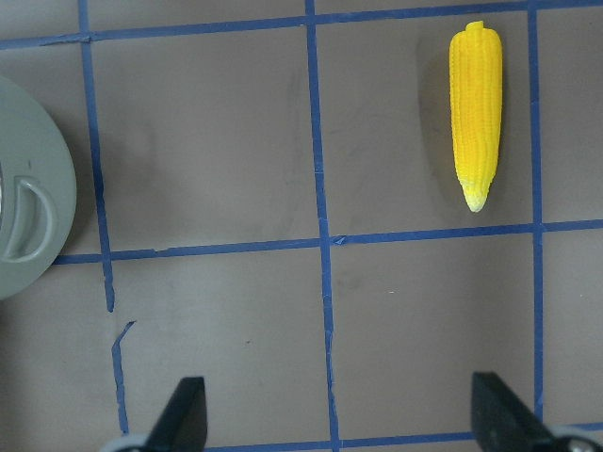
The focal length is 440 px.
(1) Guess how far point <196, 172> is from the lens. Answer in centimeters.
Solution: About 47.7 cm
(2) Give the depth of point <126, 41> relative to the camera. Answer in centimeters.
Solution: About 46.4 cm
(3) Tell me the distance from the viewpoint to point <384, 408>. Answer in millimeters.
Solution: About 502 mm
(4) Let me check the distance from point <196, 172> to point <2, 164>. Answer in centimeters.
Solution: About 18.0 cm
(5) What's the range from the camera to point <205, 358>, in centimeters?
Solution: About 49.7 cm
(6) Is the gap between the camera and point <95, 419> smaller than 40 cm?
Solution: No
